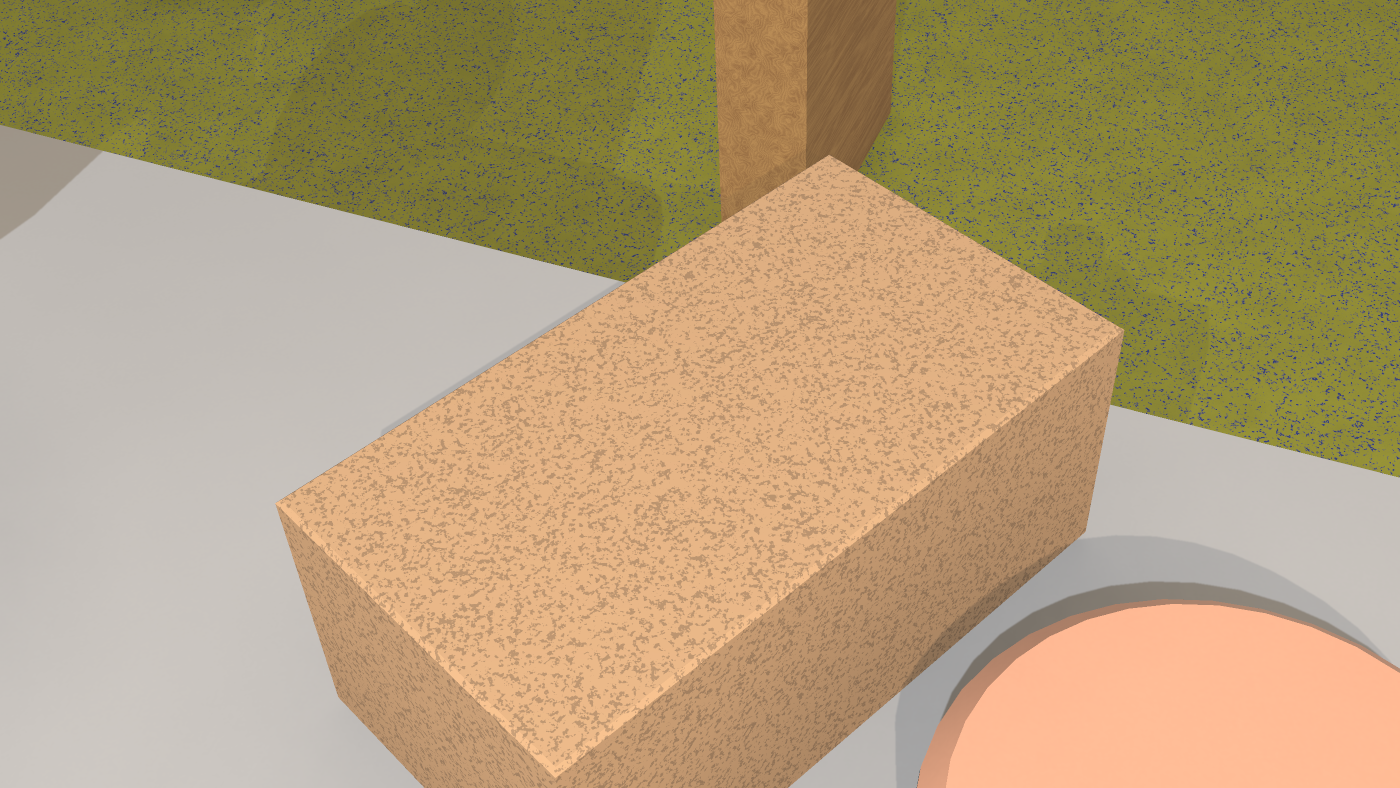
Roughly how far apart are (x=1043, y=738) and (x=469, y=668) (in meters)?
0.080

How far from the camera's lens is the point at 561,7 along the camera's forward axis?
6.572 ft

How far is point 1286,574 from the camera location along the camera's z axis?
301 mm

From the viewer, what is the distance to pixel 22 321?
36.1 cm

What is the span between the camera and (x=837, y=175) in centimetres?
30.2

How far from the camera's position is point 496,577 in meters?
0.241

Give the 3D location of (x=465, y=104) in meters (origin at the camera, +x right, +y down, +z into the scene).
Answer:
(-0.258, -0.318, 1.874)

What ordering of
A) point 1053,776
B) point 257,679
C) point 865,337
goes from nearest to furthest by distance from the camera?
1. point 1053,776
2. point 865,337
3. point 257,679

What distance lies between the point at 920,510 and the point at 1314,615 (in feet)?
0.283

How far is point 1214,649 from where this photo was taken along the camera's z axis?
9.77 inches

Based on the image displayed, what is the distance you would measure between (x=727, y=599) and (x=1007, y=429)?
0.055 metres

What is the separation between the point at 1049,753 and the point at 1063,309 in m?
0.075

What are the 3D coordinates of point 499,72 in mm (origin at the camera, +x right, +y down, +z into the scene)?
(-225, -361, 1914)

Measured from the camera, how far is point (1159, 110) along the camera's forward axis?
182.0 centimetres

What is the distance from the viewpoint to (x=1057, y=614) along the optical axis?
29.7 cm

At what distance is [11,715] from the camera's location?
290 mm

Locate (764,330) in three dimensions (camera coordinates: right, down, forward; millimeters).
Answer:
(10, -10, 275)

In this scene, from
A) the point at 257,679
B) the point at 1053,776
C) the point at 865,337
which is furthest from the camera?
the point at 257,679

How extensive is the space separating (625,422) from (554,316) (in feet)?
0.322

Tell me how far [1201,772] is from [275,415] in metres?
0.191

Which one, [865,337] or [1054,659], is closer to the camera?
[1054,659]

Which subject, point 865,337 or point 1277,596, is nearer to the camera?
point 865,337

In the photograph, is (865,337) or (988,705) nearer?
(988,705)
